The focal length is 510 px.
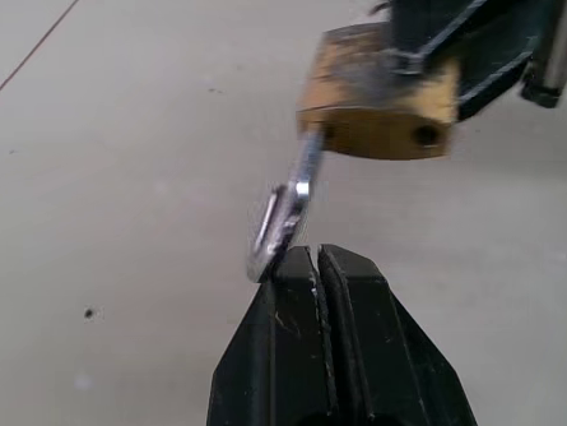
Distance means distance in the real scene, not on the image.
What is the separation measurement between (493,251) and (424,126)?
0.17 meters

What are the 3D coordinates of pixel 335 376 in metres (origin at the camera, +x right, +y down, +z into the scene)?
(0.007, 0.022, 0.067)

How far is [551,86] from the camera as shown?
0.467 ft

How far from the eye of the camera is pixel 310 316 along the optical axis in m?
0.07

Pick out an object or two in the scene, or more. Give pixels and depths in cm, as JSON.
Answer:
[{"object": "brass padlock", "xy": [377, 95], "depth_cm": 8.3}]

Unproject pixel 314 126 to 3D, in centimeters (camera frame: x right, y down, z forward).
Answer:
(0.5, -1.5, 8.8)

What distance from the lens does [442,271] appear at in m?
0.22

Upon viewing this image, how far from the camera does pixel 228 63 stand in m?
0.30

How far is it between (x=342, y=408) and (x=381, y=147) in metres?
0.04

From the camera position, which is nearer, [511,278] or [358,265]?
[358,265]

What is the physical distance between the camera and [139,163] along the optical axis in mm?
235

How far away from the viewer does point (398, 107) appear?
0.08 meters

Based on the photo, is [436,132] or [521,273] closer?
[436,132]

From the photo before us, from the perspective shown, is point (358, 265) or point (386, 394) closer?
point (386, 394)

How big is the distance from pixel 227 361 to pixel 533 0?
83 millimetres

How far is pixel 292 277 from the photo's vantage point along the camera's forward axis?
0.08m

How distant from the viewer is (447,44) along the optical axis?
0.271ft
